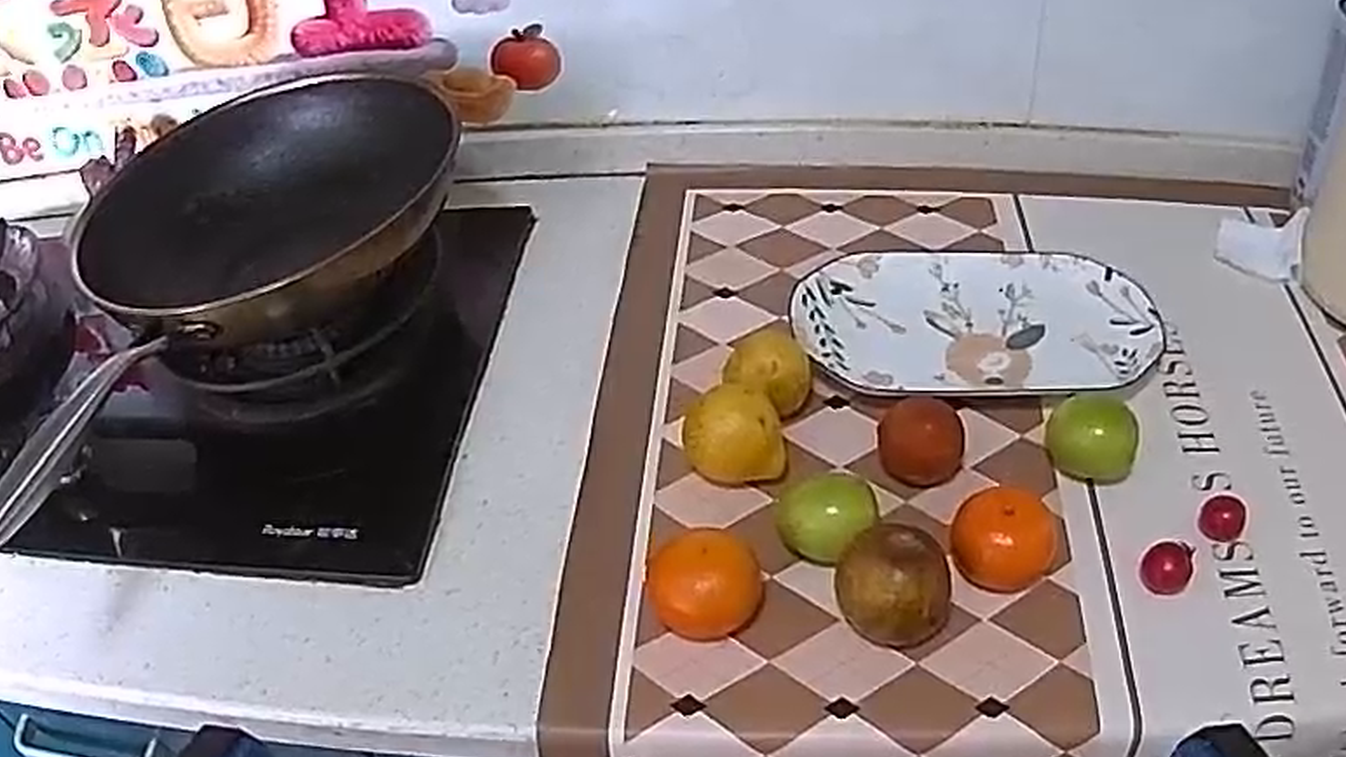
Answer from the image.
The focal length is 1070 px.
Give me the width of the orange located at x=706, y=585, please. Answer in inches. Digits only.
2.5
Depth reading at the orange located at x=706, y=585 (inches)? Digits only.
23.2
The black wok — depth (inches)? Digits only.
32.2
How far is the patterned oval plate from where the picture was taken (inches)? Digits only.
30.9
